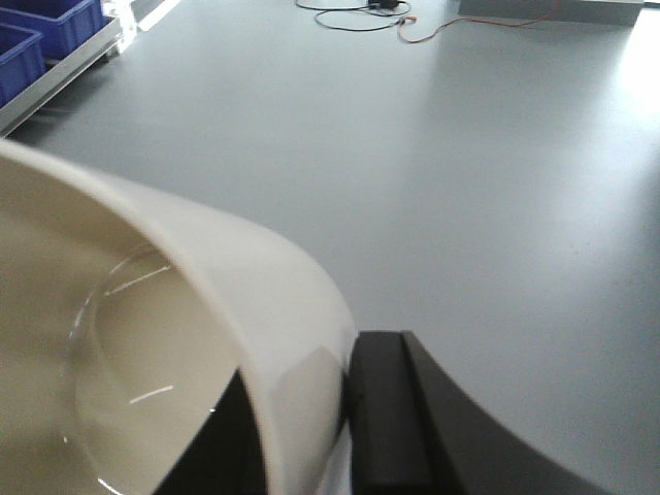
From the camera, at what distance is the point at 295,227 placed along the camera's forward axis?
1588 millimetres

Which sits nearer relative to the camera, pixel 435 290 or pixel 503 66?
pixel 435 290

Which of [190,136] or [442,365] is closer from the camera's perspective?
[442,365]

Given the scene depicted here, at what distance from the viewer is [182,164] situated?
184.3 cm

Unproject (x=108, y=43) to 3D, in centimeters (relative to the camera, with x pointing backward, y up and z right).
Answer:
(-226.2, 82.3, -97.9)

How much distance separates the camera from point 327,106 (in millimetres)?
2060

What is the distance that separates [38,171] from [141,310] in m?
0.060

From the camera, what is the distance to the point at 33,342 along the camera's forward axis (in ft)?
0.495

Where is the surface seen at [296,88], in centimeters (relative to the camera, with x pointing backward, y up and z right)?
(-217.6, 60.6, -14.5)

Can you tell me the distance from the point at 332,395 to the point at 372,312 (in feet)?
4.165

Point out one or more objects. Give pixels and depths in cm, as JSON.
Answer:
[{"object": "white bin", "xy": [249, 277], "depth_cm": 9.1}]

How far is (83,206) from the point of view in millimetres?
137

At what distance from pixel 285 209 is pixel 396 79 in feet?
2.939

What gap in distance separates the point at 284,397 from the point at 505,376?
124.6cm

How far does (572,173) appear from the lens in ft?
5.552

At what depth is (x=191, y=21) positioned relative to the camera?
2702mm

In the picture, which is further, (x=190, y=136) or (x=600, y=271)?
(x=190, y=136)

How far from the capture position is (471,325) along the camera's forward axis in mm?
1305
